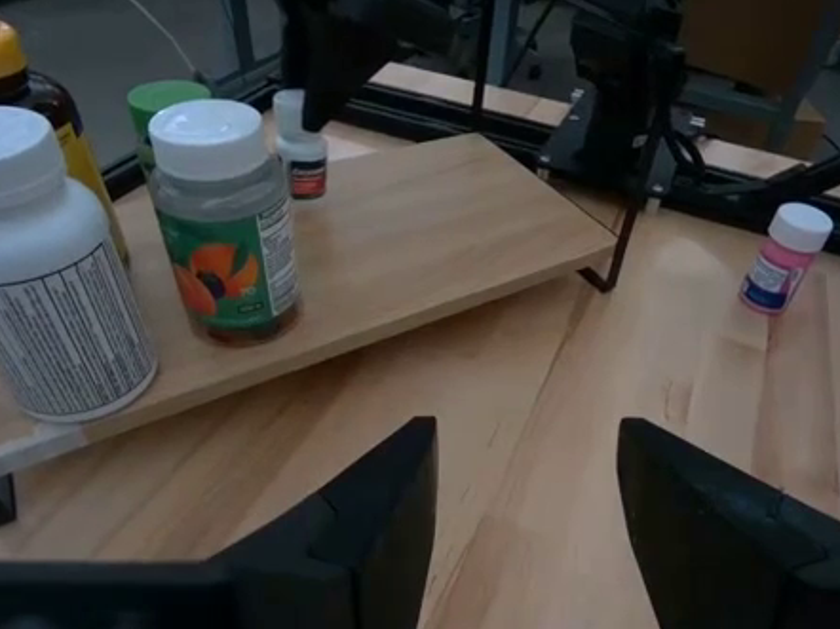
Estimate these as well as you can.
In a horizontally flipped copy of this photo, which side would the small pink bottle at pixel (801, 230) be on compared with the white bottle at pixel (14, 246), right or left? Left
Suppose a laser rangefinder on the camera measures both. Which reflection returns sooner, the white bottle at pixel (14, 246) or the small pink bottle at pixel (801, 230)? The white bottle
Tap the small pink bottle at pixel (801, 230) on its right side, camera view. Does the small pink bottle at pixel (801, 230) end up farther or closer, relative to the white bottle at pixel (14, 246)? Closer
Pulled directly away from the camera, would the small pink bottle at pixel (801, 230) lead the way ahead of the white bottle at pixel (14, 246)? Yes
